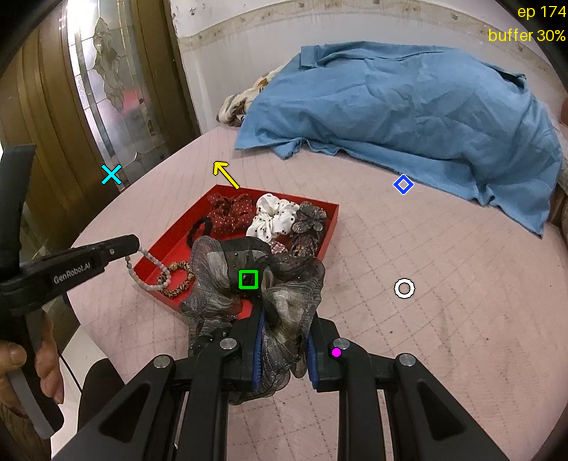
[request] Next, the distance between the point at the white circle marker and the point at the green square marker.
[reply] roughly 22.1 cm
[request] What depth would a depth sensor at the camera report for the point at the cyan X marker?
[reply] roughly 74.8 cm
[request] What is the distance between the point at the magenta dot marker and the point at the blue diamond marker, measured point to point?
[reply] roughly 44.9 cm
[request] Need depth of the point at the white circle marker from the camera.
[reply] roughly 24.6 cm
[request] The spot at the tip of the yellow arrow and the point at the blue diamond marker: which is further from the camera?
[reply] the spot at the tip of the yellow arrow
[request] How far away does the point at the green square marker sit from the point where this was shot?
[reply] roughly 12.1 cm
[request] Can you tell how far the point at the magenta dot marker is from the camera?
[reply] roughly 7.3 cm
